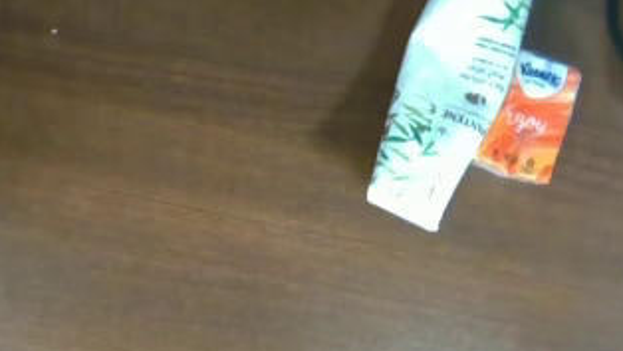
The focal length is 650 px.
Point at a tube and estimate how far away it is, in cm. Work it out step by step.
Location: (467, 32)
Edges: (412, 30), (514, 64)
Apparent span = √((514 − 412)² + (64 − 30)²) = 108 px
Actual span ≈ 6.4 cm
Distance = focal length × actual span / apparent span = 650 × 6.4 / 108 = 38.5 cm
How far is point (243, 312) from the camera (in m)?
0.424
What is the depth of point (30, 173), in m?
0.414
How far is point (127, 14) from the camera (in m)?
0.413
